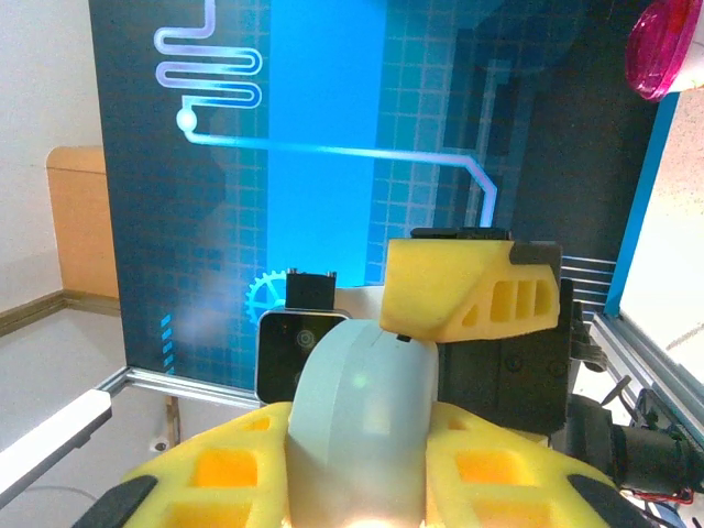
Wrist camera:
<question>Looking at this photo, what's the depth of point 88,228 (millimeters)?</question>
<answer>I'd estimate 1880 mm.</answer>
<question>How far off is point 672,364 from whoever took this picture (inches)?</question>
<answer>I'd estimate 19 in.</answer>
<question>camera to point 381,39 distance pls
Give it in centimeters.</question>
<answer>Roughly 68 cm.</answer>
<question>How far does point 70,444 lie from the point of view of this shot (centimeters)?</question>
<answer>About 70 cm from the camera.</answer>
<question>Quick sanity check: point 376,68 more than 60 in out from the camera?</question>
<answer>no</answer>
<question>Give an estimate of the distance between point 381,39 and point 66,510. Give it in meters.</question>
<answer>roughly 2.51 m</answer>
